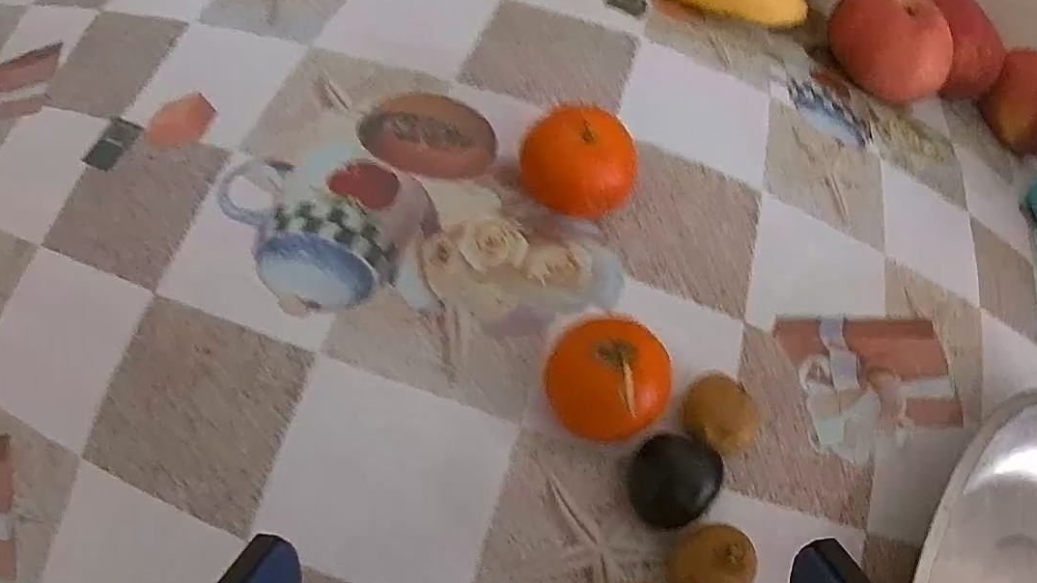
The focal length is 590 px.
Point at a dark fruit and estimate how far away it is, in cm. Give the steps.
Position in the image: (672, 477)
Edges: (650, 524), (693, 439)
Size in pixels = sqrt((693 - 650)^2 + (524 - 439)^2) = 95 px
Actual size: about 2.7 cm
Distance from the camera = focal length * actual size / size in pixels = 590 * 2.7 / 95 = 16.8 cm
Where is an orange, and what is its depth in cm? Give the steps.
Position in the image: (607, 368)
Edges: (544, 378), (671, 378)
Size in pixels = 671 - 544 = 127 px
Actual size: about 3.5 cm
Distance from the camera = focal length * actual size / size in pixels = 590 * 3.5 / 127 = 16.3 cm
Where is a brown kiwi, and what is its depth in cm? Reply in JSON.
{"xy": [710, 564], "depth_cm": 15.2}
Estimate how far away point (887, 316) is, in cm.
21.6
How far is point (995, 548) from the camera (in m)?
0.194
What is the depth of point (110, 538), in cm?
14.1
